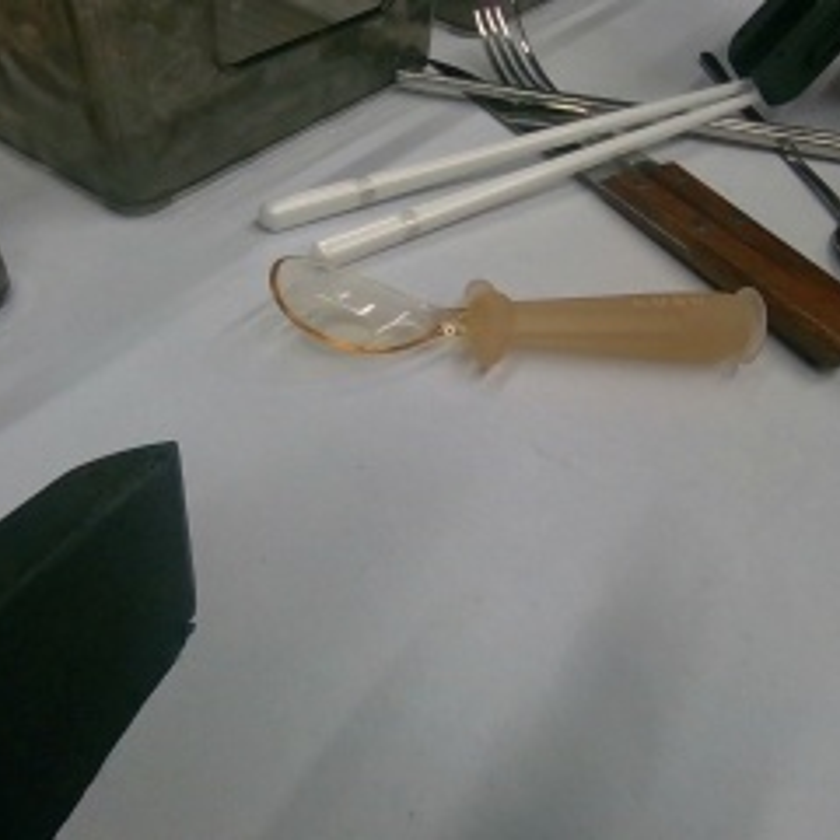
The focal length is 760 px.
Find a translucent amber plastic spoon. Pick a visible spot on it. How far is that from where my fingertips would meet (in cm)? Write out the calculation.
Where the fingertips would meet: pixel (545, 463), depth ~ 11.2 cm
Translucent amber plastic spoon: pixel (701, 327), depth ~ 20.0 cm
Ahead = object depth - fingertip depth = 20.0 - 11.2 = 8.8 cm
Right of the fingertips ~ 5.0 cm
Down from the fingertips ~ -3.1 cm
Distance = sqrt(ahead**2 + right**2 + down**2) = sqrt(8.8**2 + 5.0**2 + (-3.1)**2) = 10.6 cm
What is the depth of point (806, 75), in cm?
29.9
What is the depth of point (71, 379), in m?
0.171
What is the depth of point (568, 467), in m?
0.177
